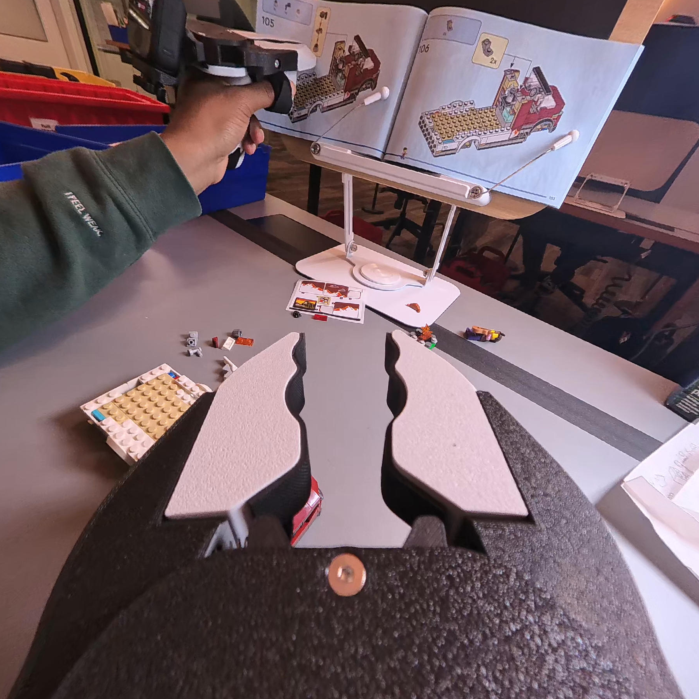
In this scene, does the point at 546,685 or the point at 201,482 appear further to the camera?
the point at 201,482

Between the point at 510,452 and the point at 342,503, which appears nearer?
the point at 510,452

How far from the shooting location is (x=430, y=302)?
17.81 inches

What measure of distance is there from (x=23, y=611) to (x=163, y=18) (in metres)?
0.38

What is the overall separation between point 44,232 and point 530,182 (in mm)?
424

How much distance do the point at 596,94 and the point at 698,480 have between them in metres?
0.33

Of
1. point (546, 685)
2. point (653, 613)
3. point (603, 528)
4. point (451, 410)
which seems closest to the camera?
point (546, 685)

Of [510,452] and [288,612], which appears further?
[510,452]

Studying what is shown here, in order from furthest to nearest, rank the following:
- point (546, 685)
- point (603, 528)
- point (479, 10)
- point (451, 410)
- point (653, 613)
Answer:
1. point (479, 10)
2. point (653, 613)
3. point (451, 410)
4. point (603, 528)
5. point (546, 685)

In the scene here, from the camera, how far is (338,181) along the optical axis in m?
4.12

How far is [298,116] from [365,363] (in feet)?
1.00

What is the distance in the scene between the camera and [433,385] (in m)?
0.10

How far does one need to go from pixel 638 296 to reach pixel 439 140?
197.9 centimetres

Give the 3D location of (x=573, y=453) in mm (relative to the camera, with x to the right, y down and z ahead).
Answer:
(203, 96, 284)

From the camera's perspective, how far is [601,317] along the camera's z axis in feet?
5.34

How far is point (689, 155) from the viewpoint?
3.837ft

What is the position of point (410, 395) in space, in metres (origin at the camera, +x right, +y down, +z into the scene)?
(0.018, 0.014, 0.092)

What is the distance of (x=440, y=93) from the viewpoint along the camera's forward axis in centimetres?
31.0

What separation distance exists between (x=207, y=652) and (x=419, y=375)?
79 mm

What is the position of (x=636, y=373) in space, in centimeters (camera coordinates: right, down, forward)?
(36.6, 3.2, 40.2)

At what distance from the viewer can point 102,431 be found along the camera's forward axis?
21.2 cm

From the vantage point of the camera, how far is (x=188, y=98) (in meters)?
0.29

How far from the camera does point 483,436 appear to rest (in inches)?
3.09
